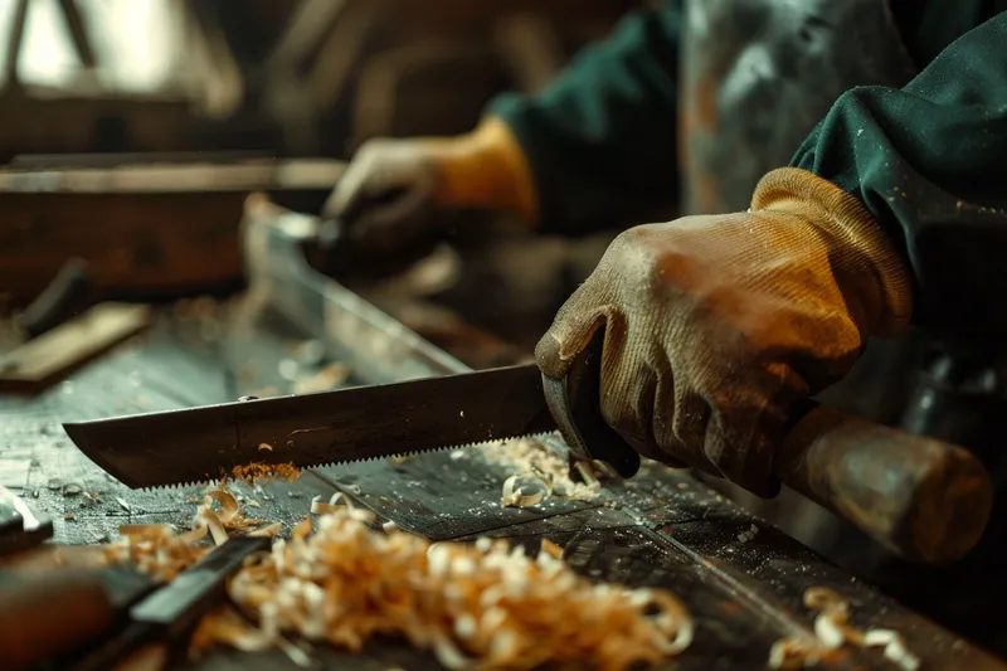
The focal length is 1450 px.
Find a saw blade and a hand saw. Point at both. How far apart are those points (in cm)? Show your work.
Saw blade: pixel (316, 426), depth ≈ 59.6 cm
Hand saw: pixel (517, 405), depth ≈ 60.8 cm
Difference across the image ≈ 8.3 cm
Depth difference = 60.8 − 59.6 = 1.2 cm
Total distance = √(difference across the image² + depth difference²) = √(8.3² + 1.2²) = 8.4 cm
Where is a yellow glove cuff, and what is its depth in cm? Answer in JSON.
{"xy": [849, 242], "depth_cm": 57.3}
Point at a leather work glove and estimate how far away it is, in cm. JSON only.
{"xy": [731, 324], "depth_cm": 52.9}
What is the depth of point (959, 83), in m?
0.579
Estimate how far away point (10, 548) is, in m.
0.546
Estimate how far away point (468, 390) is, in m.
0.604
